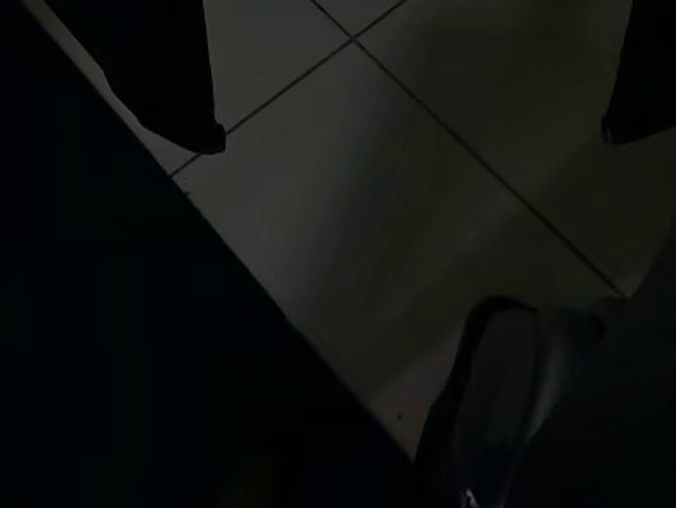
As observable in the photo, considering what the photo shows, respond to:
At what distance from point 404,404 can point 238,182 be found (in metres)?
0.257

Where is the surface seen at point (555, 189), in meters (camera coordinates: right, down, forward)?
(0.199, -0.059, 0.623)

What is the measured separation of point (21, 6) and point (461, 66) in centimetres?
48.6

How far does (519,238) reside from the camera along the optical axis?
613 millimetres

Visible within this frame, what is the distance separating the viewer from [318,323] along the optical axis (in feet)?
1.999

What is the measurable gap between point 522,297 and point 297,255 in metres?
0.203

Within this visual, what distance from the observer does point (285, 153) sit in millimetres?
663

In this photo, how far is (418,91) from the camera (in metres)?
0.670

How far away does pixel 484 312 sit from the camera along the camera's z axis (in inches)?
23.44

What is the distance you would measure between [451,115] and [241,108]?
20.7 centimetres

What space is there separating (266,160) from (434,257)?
186 millimetres

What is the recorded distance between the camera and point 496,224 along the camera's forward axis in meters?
0.619

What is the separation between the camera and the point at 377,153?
65.4 centimetres

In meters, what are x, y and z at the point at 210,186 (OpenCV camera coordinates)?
(-0.121, -0.065, 0.660)

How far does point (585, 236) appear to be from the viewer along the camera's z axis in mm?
605

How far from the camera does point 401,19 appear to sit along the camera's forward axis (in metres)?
0.698

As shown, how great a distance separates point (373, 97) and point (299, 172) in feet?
0.347

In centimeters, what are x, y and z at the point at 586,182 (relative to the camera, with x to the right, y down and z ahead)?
(22.8, -6.5, 62.1)
